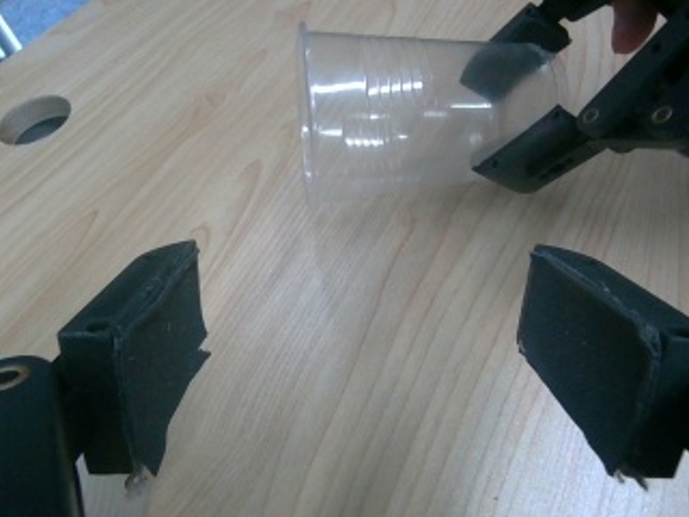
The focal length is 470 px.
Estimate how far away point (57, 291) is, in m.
0.226
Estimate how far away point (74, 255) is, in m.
0.239
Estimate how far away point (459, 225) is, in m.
0.222
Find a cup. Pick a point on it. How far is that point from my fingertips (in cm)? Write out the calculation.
Where the fingertips would meet: at (358, 290), depth ≈ 11.4 cm
Cup: at (414, 104), depth ≈ 17.1 cm
Forward = object depth - fingertip depth = 17.1 - 11.4 = 5.7 cm
Right of the fingertips ≈ 2.5 cm
Down from the fingertips ≈ -6.4 cm
Total distance = √(forward² + right² + down²) = √(5.7² + 2.5² + (-6.4)²) = 8.9 cm
